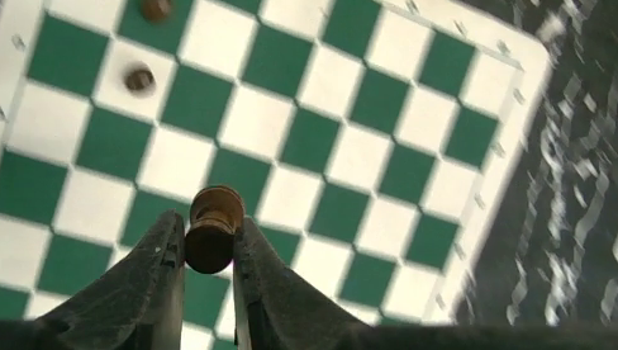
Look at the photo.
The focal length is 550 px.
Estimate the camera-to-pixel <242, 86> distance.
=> The depth is 31.2 cm.
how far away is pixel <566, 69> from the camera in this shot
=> The camera is 40.7 cm from pixel <566, 69>.
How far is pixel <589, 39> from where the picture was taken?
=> About 41.0 cm.
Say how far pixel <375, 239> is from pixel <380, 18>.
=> They're about 13.9 cm apart.
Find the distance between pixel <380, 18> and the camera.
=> That's 33.9 cm.
